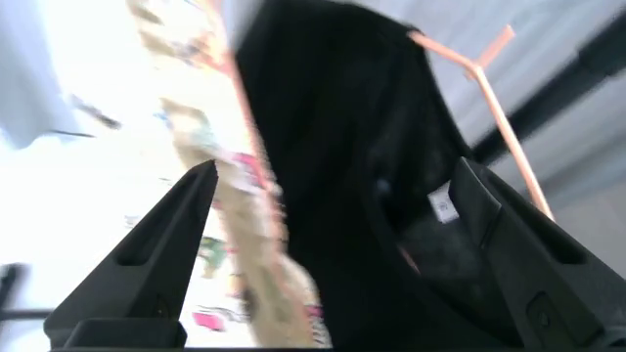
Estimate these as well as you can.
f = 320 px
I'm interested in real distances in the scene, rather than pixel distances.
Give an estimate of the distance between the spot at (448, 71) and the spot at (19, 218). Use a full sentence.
Between the spot at (448, 71) and the spot at (19, 218), the distance is 137.1 centimetres.
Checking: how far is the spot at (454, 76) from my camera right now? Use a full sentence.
The distance between the lens and the spot at (454, 76) is 91.1 centimetres.
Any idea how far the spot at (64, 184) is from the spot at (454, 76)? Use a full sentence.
The real-world distance between the spot at (64, 184) and the spot at (454, 76) is approximately 130.0 centimetres.
